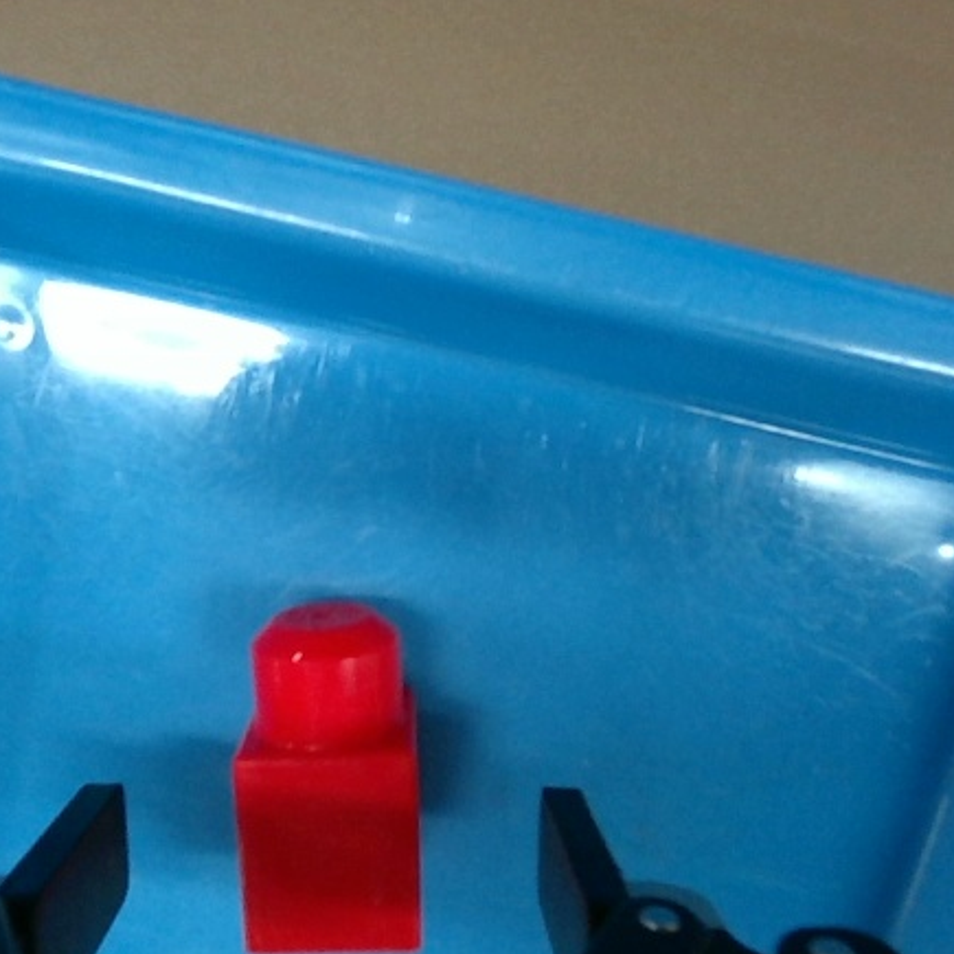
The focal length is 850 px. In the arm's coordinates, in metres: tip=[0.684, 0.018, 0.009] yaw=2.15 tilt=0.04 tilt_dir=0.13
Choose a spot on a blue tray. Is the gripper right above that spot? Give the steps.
Blue tray: at (705, 523)
Spot straight below the gripper: (330, 850)
Error right in the image ≈ 0.073 m
Error up in the image ≈ 0.061 m
Image right, in the arm's axes = (cos(yaw), sin(yaw)) = (cos(2.15), sin(2.15)) = (-0.547, 0.837)
Image up, in the arm's axes = (-sin(yaw), cos(yaw)) = (-0.837, -0.547)
Move = error right * image right + error up * image up = 0.073 * (-0.547, 0.837) + 0.061 * (-0.837, -0.547) = (-0.091, 0.028) m
Goal = tip + move = (0.684, 0.018) + (-0.091, 0.028) = (0.593, 0.046) m
Distance to move = sqrt((-0.091)^2 + 0.028^2) = 0.095 m
Lined up (within 0.02 m)? 0.095 >= 0.02, so no
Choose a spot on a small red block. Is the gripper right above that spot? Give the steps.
Small red block: at (327, 762)
Spot straight below the gripper: (330, 850)
Error right in the image ≈ 0.002 m
Error up in the image ≈ 0.026 m
Image right, in the arm's axes = (cos(yaw), sin(yaw)) = (cos(2.15), sin(2.15)) = (-0.547, 0.837)
Image up, in the arm's axes = (-sin(yaw), cos(yaw)) = (-0.837, -0.547)
Move = error right * image right + error up * image up = 0.002 * (-0.547, 0.837) + 0.026 * (-0.837, -0.547) = (-0.023, -0.013) m
Goal = tip + move = (0.684, 0.018) + (-0.023, -0.013) = (0.661, 0.005) m
Distance to move = sqrt((-0.023)^2 + (-0.013)^2) = 0.026 m
Lined up (within 0.02 m)? 0.026 >= 0.02, so no
